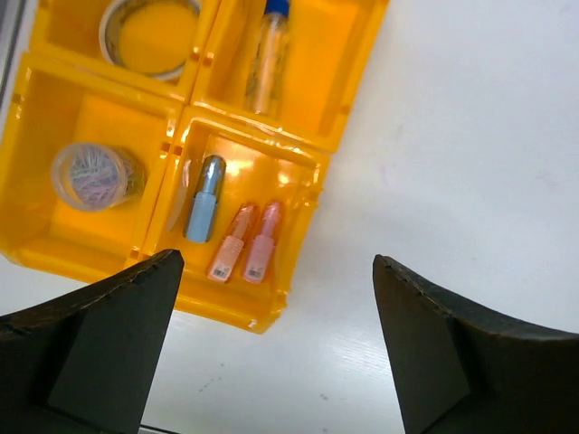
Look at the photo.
**Question:** In image terms, is the blue-capped bottle at (266, 74) left of the end effector?
**Answer:** Yes

**Question:** what's the forward distance to the blue-capped bottle at (266, 74) from the fingertips along the gripper's axis
Reply in plain English.
**Answer:** 22.0 cm or so.

